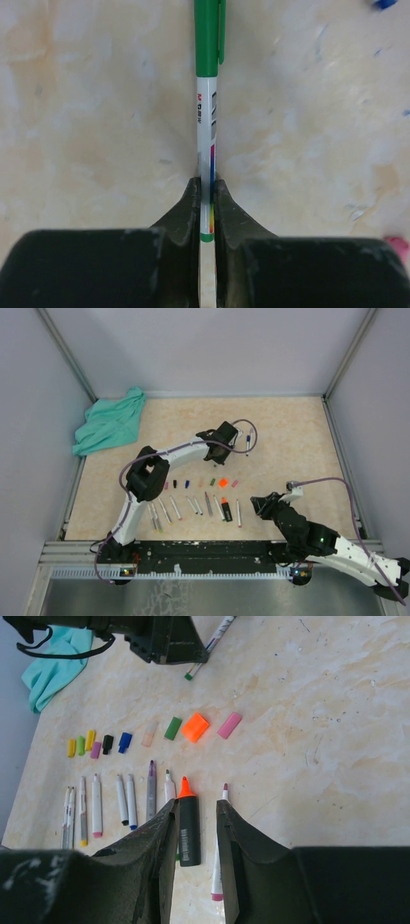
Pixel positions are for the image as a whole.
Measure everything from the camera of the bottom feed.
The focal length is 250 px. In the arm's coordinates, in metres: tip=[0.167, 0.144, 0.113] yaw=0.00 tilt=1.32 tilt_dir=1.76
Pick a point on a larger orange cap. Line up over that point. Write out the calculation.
Larger orange cap: pixel (195, 727)
Where the gripper would land: (270, 829)
Offset right in the picture ~ -0.075 m
Offset up in the picture ~ 0.127 m
Picture right, in the arm's axes = (cos(yaw), sin(yaw)) = (cos(0.00), sin(0.00)) = (1.000, 0.000)
Picture up, in the arm's axes = (-sin(yaw), cos(yaw)) = (0.000, 1.000)
Move = offset right * picture right + offset up * picture up = -0.075 * (1.000, 0.000) + 0.127 * (0.000, 1.000) = (-0.075, 0.127) m
Target = tip + move = (0.167, 0.144) + (-0.075, 0.127) = (0.092, 0.271) m
Distance to move = sqrt((-0.075)**2 + 0.127**2) = 0.147 m
Lined up to begin with (within 0.02 m)? 0.147 >= 0.02, so no
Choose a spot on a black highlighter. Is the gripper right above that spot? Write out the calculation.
Black highlighter: pixel (188, 837)
Where the gripper would land: (270, 829)
Offset right in the picture ~ -0.086 m
Offset up in the picture ~ -0.002 m
Picture right, in the arm's axes = (cos(yaw), sin(yaw)) = (cos(0.00), sin(0.00)) = (1.000, 0.000)
Picture up, in the arm's axes = (-sin(yaw), cos(yaw)) = (0.000, 1.000)
Move = offset right * picture right + offset up * picture up = -0.086 * (1.000, 0.000) + (-0.002) * (0.000, 1.000) = (-0.086, -0.002) m
Target = tip + move = (0.167, 0.144) + (-0.086, -0.002) = (0.081, 0.142) m
Distance to move = sqrt((-0.086)**2 + (-0.002)**2) = 0.086 m
Lined up (within 0.02 m)? 0.086 >= 0.02, so no
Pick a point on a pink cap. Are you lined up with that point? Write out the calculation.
Pink cap: pixel (228, 725)
Where the gripper would land: (270, 829)
Offset right in the picture ~ -0.031 m
Offset up in the picture ~ 0.116 m
Picture right, in the arm's axes = (cos(yaw), sin(yaw)) = (cos(0.00), sin(0.00)) = (1.000, 0.000)
Picture up, in the arm's axes = (-sin(yaw), cos(yaw)) = (0.000, 1.000)
Move = offset right * picture right + offset up * picture up = -0.031 * (1.000, 0.000) + 0.116 * (0.000, 1.000) = (-0.031, 0.116) m
Target = tip + move = (0.167, 0.144) + (-0.031, 0.116) = (0.136, 0.260) m
Distance to move = sqrt((-0.031)**2 + 0.116**2) = 0.120 m
Lined up (within 0.02 m)? 0.120 >= 0.02, so no
